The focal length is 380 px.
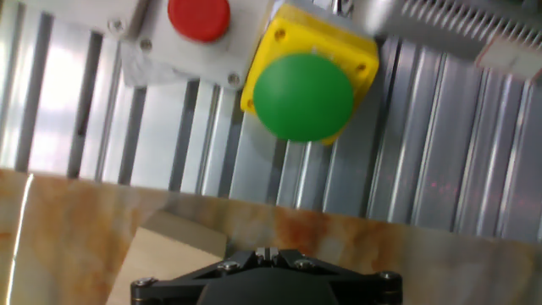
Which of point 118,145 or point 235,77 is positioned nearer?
point 235,77

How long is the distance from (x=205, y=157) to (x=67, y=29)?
0.15 meters

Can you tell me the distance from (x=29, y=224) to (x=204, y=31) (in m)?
0.22

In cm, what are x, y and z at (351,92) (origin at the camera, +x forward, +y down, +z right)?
(22.0, -3.2, 4.5)

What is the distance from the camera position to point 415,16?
0.13 m

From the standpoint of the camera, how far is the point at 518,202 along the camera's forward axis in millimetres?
334

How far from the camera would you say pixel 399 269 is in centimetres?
32.7

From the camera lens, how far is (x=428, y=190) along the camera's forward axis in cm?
32.8

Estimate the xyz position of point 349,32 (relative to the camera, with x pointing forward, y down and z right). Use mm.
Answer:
(246, -75, 49)

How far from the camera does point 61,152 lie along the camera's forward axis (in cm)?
30.5

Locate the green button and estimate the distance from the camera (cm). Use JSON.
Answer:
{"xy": [302, 96], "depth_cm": 22.0}

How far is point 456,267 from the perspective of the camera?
33.0 centimetres

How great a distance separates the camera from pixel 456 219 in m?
0.33

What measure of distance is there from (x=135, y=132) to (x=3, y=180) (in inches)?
4.26

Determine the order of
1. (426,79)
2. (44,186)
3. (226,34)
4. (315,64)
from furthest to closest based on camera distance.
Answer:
(426,79) > (44,186) > (226,34) > (315,64)

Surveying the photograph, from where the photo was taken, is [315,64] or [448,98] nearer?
[315,64]

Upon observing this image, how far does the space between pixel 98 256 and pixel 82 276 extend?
21 millimetres

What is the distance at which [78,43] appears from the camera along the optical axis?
302 mm
